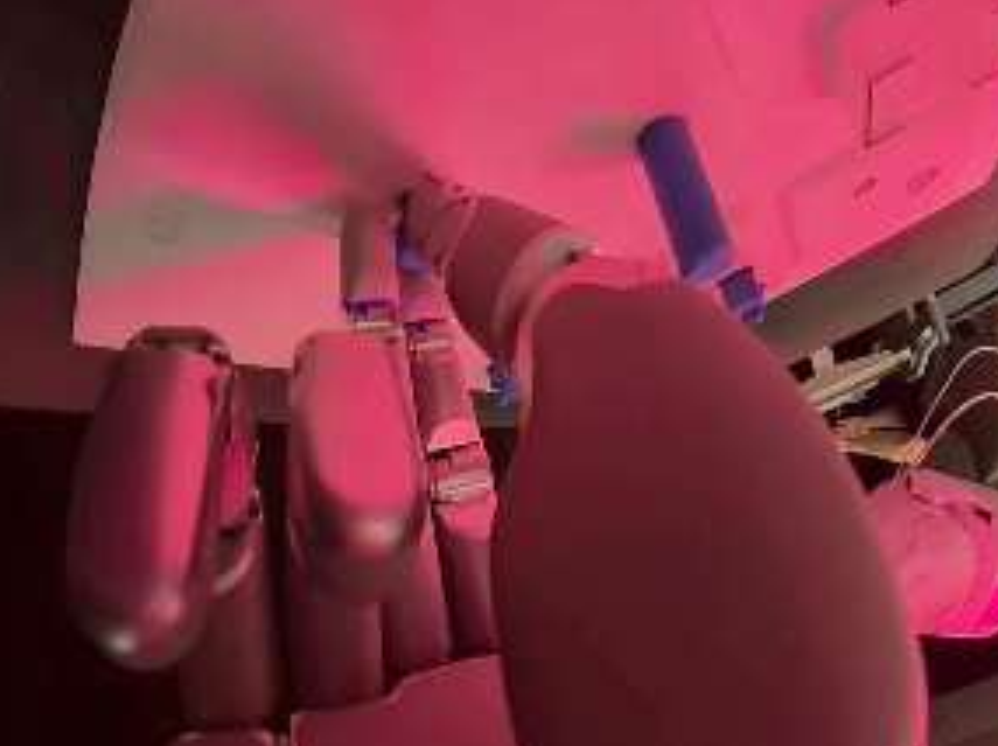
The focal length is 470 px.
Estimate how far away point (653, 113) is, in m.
0.14
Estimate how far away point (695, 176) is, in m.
0.12
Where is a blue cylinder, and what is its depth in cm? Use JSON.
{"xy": [681, 183], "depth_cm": 12.1}
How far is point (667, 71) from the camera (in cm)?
12.4
